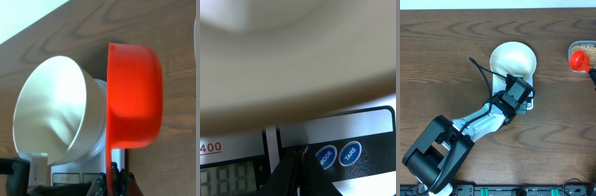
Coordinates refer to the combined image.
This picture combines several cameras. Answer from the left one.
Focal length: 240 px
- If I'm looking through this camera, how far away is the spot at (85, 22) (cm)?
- 52.1cm.
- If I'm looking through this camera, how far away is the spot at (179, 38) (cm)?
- 35.6cm.
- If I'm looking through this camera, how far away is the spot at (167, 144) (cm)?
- 32.3cm.
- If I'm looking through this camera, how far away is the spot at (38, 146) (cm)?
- 39.4cm.
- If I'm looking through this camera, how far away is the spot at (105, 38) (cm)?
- 46.5cm.
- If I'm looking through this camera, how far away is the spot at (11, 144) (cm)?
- 58.4cm.
